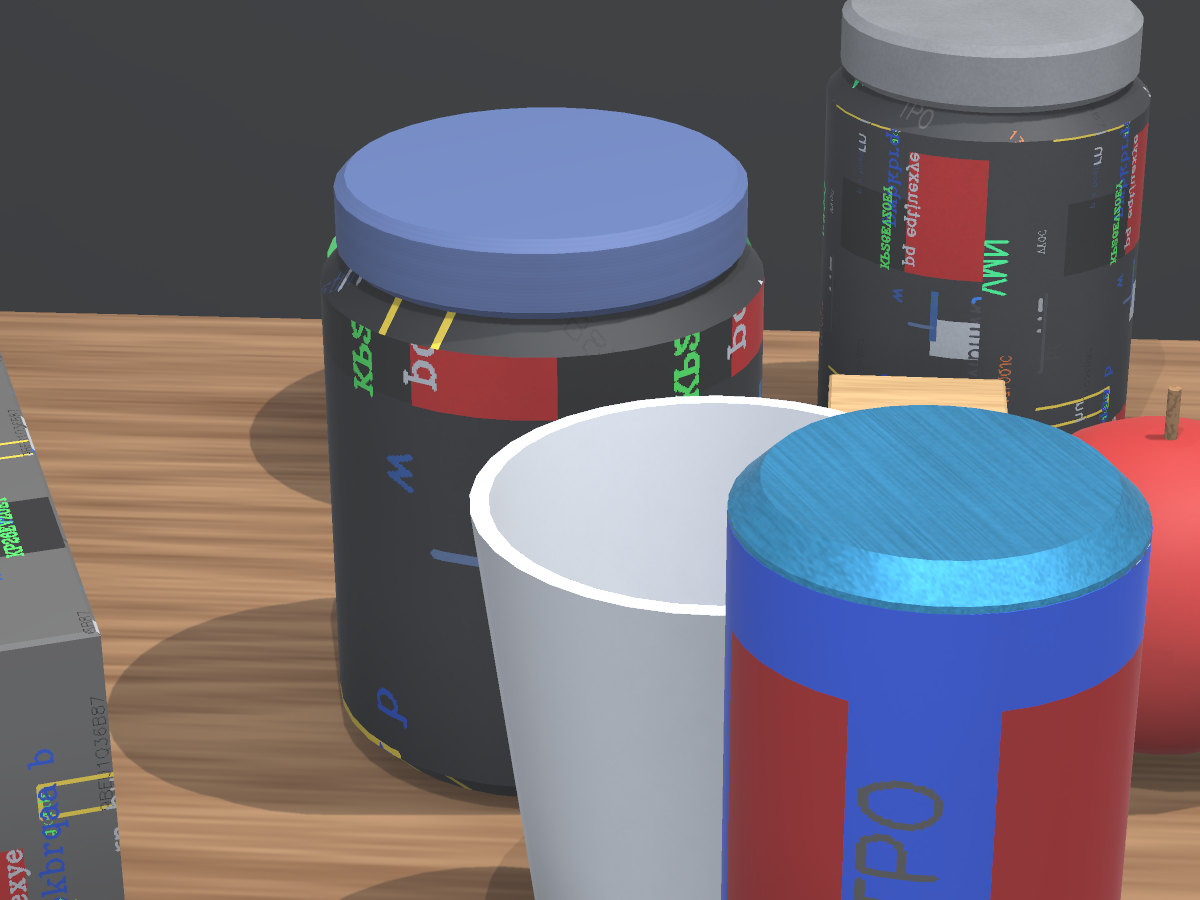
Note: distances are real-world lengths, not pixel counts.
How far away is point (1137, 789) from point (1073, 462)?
7.73 inches

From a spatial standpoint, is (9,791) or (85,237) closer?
(9,791)

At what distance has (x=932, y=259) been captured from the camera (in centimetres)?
62.8

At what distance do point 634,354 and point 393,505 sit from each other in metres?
0.055

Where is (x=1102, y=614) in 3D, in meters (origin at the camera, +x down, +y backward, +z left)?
(0.020, -0.340, -0.060)

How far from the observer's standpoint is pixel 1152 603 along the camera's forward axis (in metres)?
0.516

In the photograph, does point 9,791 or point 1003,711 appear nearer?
point 1003,711

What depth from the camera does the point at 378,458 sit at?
51.5cm

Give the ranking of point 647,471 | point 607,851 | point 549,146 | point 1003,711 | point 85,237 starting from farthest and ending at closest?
point 85,237, point 549,146, point 647,471, point 607,851, point 1003,711

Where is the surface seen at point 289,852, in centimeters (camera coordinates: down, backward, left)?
(7.4, -52.1, 5.7)

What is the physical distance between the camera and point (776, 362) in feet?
2.382

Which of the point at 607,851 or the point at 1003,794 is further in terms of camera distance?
the point at 607,851

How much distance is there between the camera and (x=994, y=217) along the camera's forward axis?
621 millimetres

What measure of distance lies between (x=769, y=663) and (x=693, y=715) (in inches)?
2.77

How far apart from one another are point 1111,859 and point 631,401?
0.532 ft

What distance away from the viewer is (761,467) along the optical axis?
0.358m

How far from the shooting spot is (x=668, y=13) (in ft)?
3.316

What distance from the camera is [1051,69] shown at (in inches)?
24.04

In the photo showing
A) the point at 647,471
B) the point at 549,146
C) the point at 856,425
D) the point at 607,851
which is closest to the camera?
the point at 856,425

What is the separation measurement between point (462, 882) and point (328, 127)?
1.859 ft

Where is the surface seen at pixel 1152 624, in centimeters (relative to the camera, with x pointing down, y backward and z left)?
(3.2, -51.6, -10.1)

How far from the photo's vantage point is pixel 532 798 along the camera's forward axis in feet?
1.468
